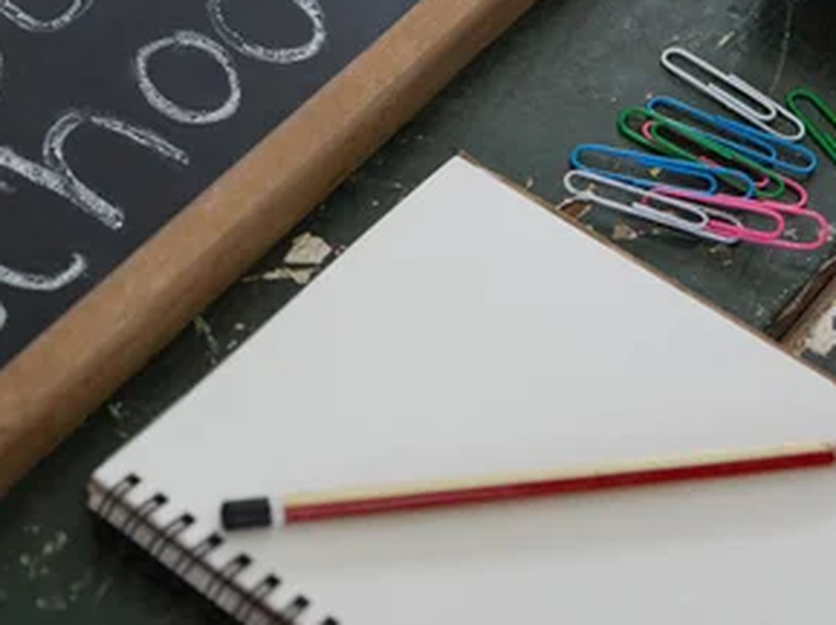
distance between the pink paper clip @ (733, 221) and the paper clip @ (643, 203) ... 0.024m
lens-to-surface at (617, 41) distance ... 0.767m
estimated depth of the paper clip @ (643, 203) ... 0.726m
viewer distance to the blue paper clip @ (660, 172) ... 0.734m
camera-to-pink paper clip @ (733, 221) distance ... 0.722m
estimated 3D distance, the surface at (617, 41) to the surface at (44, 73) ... 0.169m
